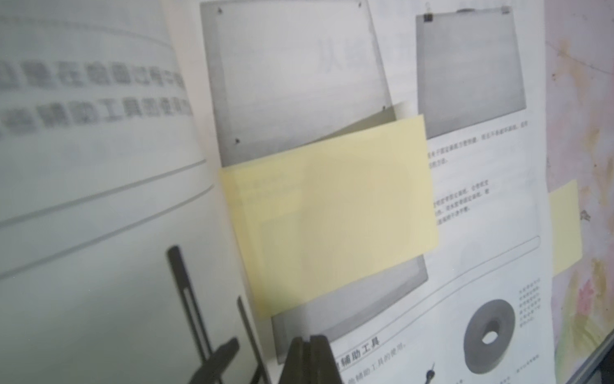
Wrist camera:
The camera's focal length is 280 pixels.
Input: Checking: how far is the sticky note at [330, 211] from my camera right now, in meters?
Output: about 0.109 meters
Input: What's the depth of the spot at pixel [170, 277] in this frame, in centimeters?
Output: about 8.0 centimeters
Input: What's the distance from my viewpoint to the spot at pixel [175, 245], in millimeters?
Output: about 81 millimeters
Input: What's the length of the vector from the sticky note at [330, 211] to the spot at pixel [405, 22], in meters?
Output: about 0.080 meters
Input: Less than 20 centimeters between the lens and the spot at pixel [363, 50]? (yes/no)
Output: yes
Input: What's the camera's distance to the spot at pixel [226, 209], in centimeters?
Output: about 9.6 centimeters
